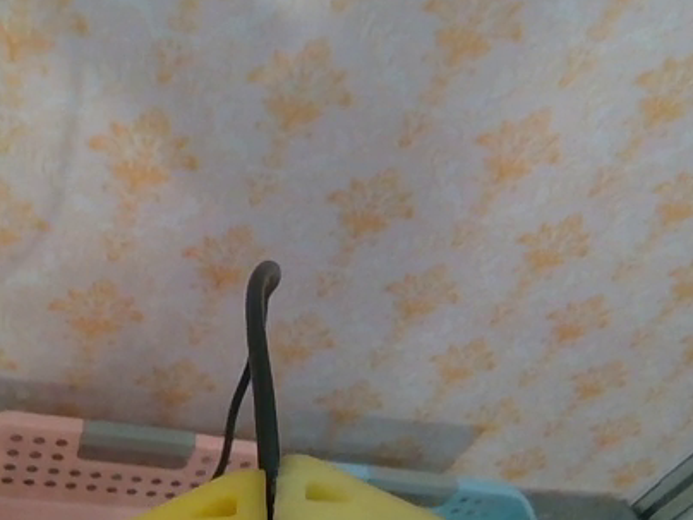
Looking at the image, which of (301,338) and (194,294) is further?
(301,338)

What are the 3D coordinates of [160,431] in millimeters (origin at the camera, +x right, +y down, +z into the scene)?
(-132, 121, 468)

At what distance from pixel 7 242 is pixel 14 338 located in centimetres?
8.1

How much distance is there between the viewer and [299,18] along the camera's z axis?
32.8 cm

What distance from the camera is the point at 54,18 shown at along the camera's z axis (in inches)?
11.73

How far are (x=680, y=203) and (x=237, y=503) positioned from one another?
47.3 centimetres

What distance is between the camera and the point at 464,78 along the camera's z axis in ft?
1.228

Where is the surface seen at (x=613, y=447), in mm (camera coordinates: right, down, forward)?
(260, 184, 696)

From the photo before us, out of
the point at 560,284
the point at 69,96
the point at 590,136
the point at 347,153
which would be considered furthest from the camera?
the point at 560,284

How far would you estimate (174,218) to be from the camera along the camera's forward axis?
0.390 m

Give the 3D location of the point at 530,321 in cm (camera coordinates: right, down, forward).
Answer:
(13.9, 4.7, 53.4)

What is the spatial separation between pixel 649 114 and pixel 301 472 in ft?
1.314

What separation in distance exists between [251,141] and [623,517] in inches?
23.73

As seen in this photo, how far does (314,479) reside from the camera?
0.084 meters

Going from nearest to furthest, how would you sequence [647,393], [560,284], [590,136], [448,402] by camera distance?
[590,136]
[560,284]
[448,402]
[647,393]

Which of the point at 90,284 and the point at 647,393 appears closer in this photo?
the point at 90,284

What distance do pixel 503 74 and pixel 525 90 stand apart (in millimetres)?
19

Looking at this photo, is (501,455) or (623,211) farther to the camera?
(501,455)

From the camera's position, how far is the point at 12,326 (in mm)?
415

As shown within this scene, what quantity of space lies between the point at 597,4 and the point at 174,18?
22.0 centimetres

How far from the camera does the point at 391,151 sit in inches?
15.59

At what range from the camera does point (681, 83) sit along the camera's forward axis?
0.412 m

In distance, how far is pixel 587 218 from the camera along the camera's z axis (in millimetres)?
471
